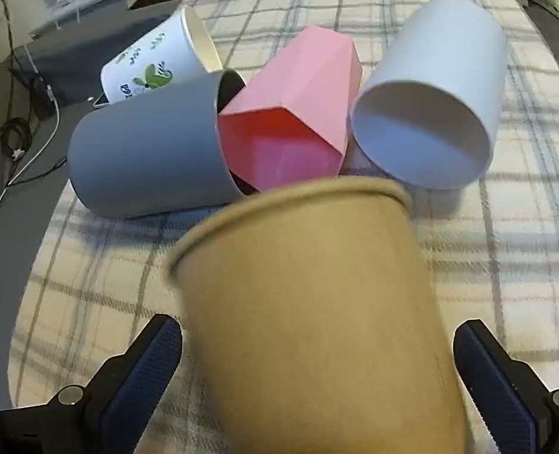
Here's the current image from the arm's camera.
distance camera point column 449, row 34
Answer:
Depth: 14.5 centimeters.
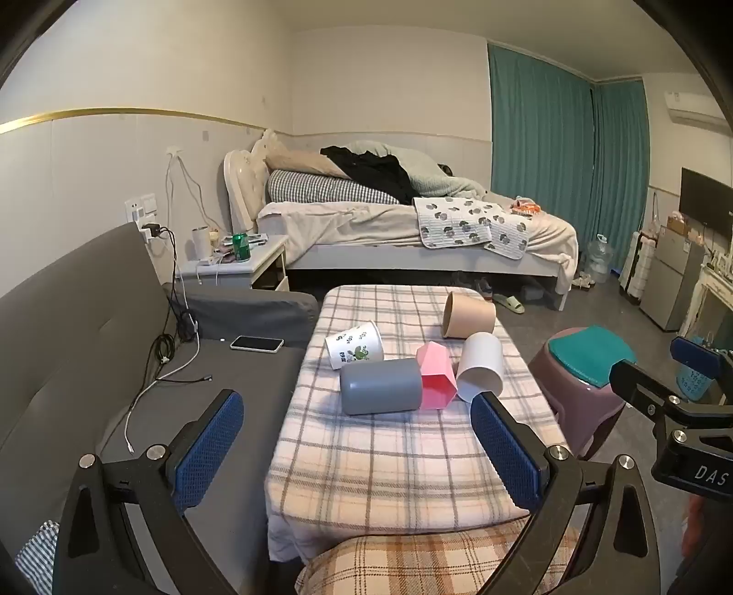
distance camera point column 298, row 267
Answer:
Depth: 153.4 centimeters.
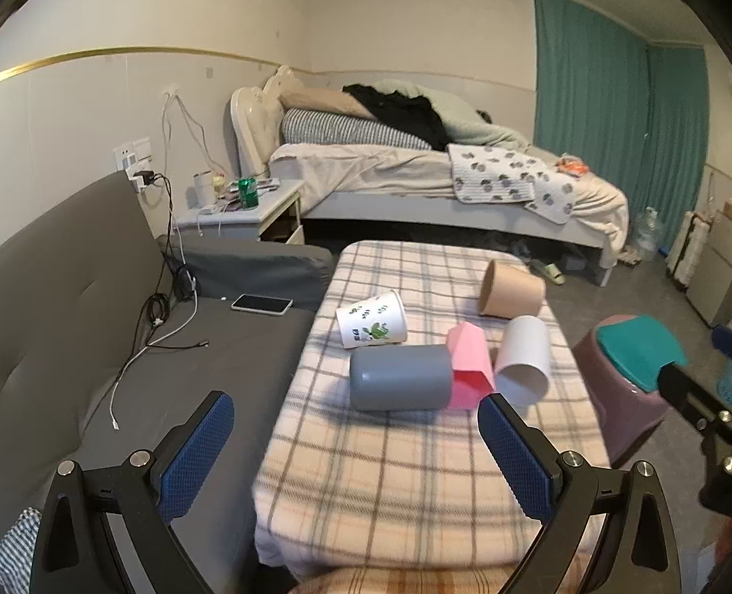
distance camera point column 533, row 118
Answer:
Depth: 214.7 centimeters.
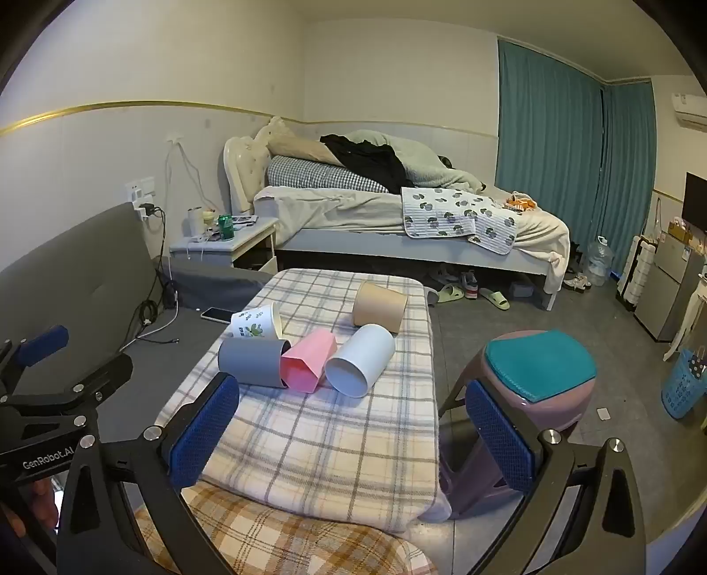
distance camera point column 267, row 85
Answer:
Depth: 156.2 centimeters.
